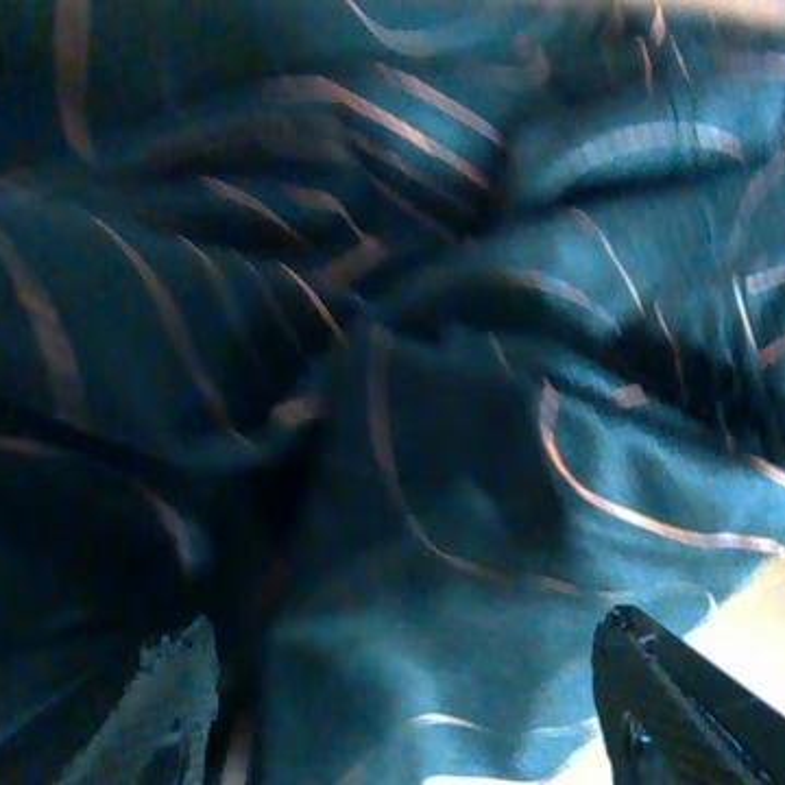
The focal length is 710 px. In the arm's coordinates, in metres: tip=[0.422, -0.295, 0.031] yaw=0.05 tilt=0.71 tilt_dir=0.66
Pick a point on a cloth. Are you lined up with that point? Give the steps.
Cloth: at (254, 421)
Where the gripper would land if lowered vertically: (318, 593)
Error right in the image ~ -0.008 m
Error up in the image ~ 0.027 m
Image right, in the arm's axes = (cos(yaw), sin(yaw)) = (cos(0.05), sin(0.05)) = (0.999, 0.050)
Image up, in the arm's axes = (-sin(yaw), cos(yaw)) = (-0.050, 0.999)
Move = error right * image right + error up * image up = -0.008 * (0.999, 0.050) + 0.027 * (-0.050, 0.999) = (-0.009, 0.027) m
Goal = tip + move = (0.422, -0.295) + (-0.009, 0.027) = (0.413, -0.268) m
Distance to move = sqrt((-0.009)**2 + 0.027**2) = 0.028 m
Lined up (within 0.02 m)? 0.028 >= 0.02, so no
